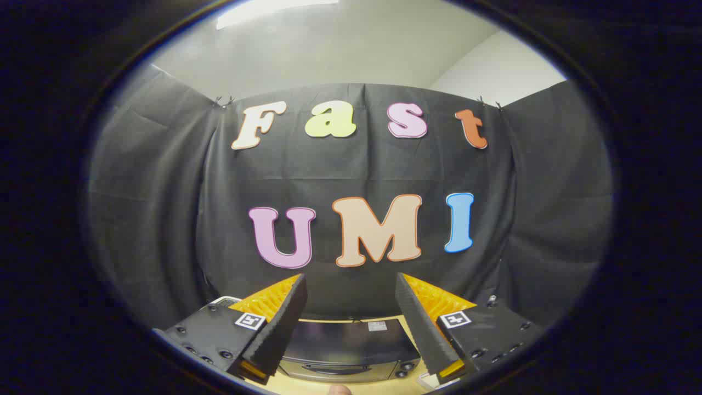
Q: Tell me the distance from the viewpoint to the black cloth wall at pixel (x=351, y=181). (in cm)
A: The depth is 68.6 cm.
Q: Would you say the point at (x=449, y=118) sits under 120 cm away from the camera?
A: Yes.
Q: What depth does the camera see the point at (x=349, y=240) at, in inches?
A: Around 25.8 in.
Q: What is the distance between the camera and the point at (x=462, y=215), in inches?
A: That's 27.6 in.
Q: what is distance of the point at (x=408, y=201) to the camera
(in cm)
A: Close to 68.1 cm.
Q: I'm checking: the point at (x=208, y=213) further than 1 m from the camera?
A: No.
